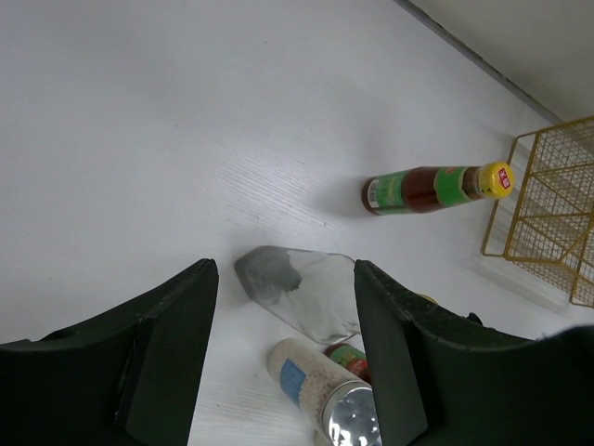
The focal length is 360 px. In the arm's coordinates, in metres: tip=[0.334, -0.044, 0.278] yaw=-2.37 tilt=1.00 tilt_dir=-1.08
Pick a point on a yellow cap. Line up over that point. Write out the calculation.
Yellow cap: at (496, 176)
Where the gripper would land: (195, 254)
Gap right in the image ≈ 0.230 m
Gap up in the image ≈ 0.070 m
Image right, in the arm's axes = (cos(yaw), sin(yaw)) = (cos(-2.37), sin(-2.37)) = (-0.717, -0.697)
Image up, in the arm's axes = (-sin(yaw), cos(yaw)) = (0.697, -0.717)
Move = gap right · image right + gap up · image up = 0.230 · (-0.717, -0.697) + 0.070 · (0.697, -0.717) = (-0.116, -0.211) m
New position = tip + move = (0.334, -0.044) + (-0.116, -0.211) = (0.218, -0.255) m
Distance to move = √((-0.116)² + (-0.211)²) = 0.241 m
Lined up before the move (within 0.02 m)? 0.241 ≥ 0.02, so no
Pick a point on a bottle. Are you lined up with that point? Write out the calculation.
Bottle: at (421, 190)
Where the gripper would land: (195, 254)
Gap right in the image ≈ 0.215 m
Gap up in the image ≈ 0.067 m
Image right, in the arm's axes = (cos(yaw), sin(yaw)) = (cos(-2.37), sin(-2.37)) = (-0.717, -0.697)
Image up, in the arm's axes = (-sin(yaw), cos(yaw)) = (0.697, -0.717)
Move = gap right · image right + gap up · image up = 0.215 · (-0.717, -0.697) + 0.067 · (0.697, -0.717) = (-0.107, -0.198) m
New position = tip + move = (0.334, -0.044) + (-0.107, -0.198) = (0.227, -0.242) m
Distance to move = √((-0.107)² + (-0.198)²) = 0.225 m
Lined up (within 0.02 m)? 0.225 ≥ 0.02, so no
